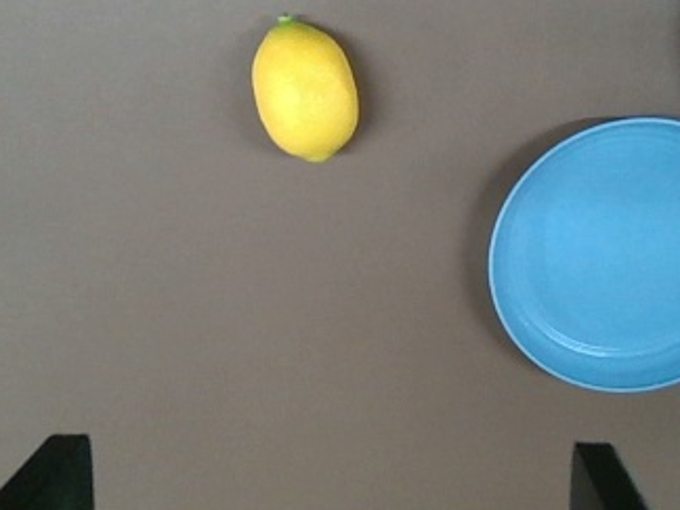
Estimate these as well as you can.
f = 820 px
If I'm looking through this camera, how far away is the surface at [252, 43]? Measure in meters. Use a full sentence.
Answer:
Relative to the camera, the surface at [252, 43] sits at a depth of 0.531 meters.
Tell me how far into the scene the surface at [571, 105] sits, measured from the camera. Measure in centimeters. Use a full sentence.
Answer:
The range from the camera to the surface at [571, 105] is 53.3 centimeters.
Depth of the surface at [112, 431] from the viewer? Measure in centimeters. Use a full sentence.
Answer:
Looking through the camera, the surface at [112, 431] is about 64.5 centimeters away.
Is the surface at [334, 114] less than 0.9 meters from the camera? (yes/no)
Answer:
yes
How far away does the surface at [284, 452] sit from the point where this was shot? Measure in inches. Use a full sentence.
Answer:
The z-distance from the camera to the surface at [284, 452] is 25.3 inches.
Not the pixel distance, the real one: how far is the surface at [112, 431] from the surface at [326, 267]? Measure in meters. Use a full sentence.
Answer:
The direct distance between the surface at [112, 431] and the surface at [326, 267] works out to 0.214 meters.
